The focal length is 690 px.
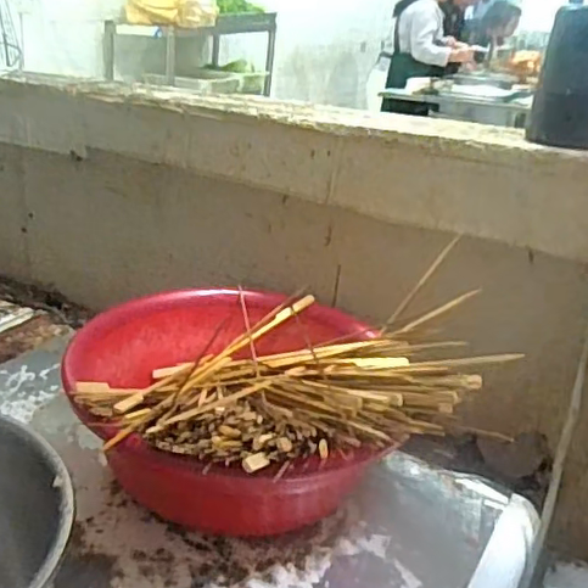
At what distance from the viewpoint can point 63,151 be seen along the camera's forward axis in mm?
1029

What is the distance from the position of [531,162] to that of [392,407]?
28.0cm

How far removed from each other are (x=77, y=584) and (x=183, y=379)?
23.9 centimetres

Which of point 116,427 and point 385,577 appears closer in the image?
point 116,427

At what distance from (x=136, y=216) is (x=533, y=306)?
55.0cm

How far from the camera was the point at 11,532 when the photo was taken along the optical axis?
1.837 feet

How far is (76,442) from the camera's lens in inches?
30.28

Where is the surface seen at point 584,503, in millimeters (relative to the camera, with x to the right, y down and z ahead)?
(317, 236, 822)

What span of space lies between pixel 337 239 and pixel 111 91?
0.39 metres

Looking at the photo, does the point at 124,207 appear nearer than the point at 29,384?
No

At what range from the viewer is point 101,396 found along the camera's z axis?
24.02 inches

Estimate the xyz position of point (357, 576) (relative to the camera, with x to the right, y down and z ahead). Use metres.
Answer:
(0.056, 0.262, 0.639)

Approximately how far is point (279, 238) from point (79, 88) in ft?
1.23

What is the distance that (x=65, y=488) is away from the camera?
1.688 ft

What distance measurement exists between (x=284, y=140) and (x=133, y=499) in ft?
1.46

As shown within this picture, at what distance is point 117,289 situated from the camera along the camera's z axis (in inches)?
42.13

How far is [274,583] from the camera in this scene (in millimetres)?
612

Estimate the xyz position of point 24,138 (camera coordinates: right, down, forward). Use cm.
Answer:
(-43.6, -25.3, 107.6)

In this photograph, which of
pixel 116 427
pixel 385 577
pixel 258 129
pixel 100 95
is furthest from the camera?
pixel 100 95

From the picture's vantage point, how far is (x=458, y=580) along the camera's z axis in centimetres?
64.8

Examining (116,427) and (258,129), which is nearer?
(116,427)

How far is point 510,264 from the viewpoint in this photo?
778mm

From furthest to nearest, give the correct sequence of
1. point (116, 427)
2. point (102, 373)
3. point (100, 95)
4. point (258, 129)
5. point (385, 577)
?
point (100, 95)
point (258, 129)
point (102, 373)
point (385, 577)
point (116, 427)
